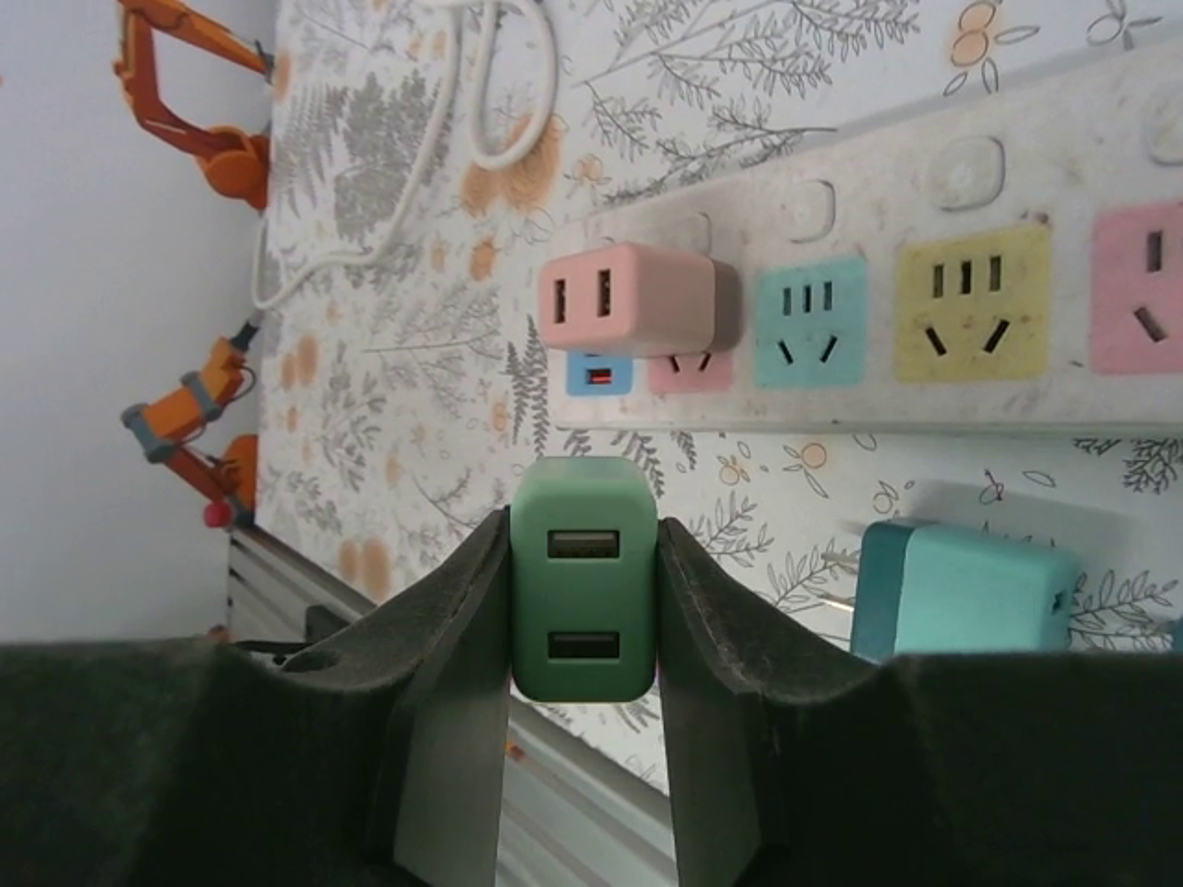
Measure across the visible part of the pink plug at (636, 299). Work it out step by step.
True span ≈ 5.0 cm
Opposite edges: (541, 294), (716, 304)
Span in the image = √((716 - 541)² + (304 - 294)²) = 175 px
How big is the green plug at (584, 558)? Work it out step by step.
True span ≈ 4.3 cm
Opposite edges: (584, 457), (584, 701)
Span in the image = 701 - 457 = 244 px
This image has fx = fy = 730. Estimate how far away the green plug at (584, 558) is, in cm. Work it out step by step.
Depth = focal length · true span / span in the image = 730 · 4.3 / 244 = 12.9 cm
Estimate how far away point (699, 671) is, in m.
0.072
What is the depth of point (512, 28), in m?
0.349
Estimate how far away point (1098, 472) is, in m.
0.174
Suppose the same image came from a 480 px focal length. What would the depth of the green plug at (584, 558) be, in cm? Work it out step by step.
Depth = focal length · true span / span in the image = 480 · 4.3 / 244 = 8.5 cm
